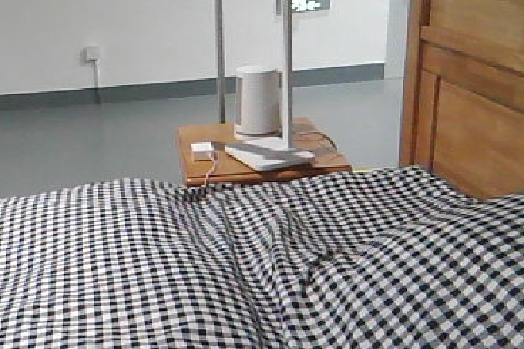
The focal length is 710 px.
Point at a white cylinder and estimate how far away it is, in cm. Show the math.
Position in the image: (257, 80)
Edges: (257, 66), (257, 136)
Span in pixels = 136 − 66 = 70 px
Actual span ≈ 18.5 cm
Depth = focal length × actual span / span in pixels = 710 × 18.5 / 70 = 187.6 cm
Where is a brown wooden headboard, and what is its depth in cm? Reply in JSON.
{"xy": [509, 47], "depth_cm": 111.3}
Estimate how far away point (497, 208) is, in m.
0.886
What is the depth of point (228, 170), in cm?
170.2
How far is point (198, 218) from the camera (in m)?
1.307
